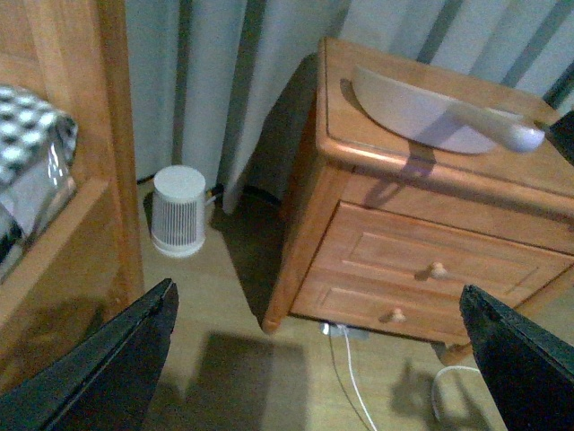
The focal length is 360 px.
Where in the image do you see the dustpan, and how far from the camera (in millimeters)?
[421,117], 415 millimeters

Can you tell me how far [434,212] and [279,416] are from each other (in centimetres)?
46.2

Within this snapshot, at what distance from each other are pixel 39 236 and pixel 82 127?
0.122m

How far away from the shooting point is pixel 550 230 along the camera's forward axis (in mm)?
491

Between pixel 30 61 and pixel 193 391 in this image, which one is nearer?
pixel 30 61

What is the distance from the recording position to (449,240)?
1.697 ft

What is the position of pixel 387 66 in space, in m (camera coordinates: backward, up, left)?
(-0.648, 0.279, -0.183)

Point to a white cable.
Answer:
(355, 386)

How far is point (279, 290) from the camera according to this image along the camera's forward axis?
0.644m

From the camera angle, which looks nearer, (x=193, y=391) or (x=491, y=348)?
(x=491, y=348)

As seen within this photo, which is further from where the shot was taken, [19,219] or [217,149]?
[217,149]

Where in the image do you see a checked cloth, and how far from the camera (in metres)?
(28, 153), 0.306 metres

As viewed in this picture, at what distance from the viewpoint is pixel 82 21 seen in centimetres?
30.7

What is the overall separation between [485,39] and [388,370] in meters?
0.699

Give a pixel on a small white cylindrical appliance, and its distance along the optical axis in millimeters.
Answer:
(180,210), 765 millimeters

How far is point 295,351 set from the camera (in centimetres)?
75.0

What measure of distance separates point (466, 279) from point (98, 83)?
578 mm

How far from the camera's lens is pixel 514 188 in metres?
0.435

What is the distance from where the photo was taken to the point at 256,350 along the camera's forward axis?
734 mm

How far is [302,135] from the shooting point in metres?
0.807

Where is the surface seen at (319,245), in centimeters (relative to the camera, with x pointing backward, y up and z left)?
(-54.7, -3.8, -5.1)
